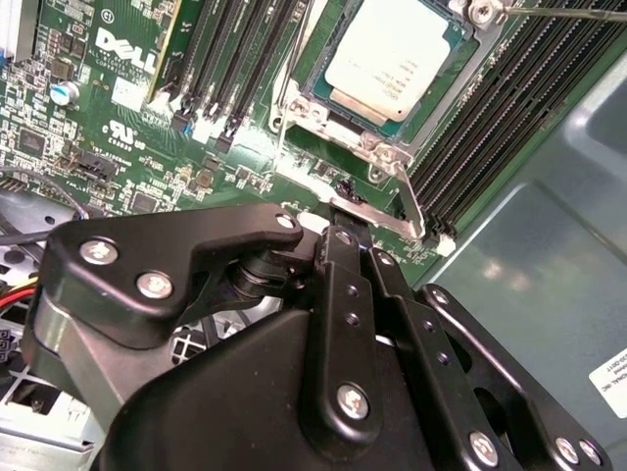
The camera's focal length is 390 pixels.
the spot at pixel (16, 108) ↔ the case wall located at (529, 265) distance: 246 millimeters
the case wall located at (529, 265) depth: 172 millimeters
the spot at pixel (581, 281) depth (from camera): 147 millimeters
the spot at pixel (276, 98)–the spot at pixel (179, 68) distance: 43 millimeters
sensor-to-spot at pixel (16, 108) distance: 179 millimeters
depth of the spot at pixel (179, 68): 163 millimeters
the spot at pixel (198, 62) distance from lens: 166 millimeters
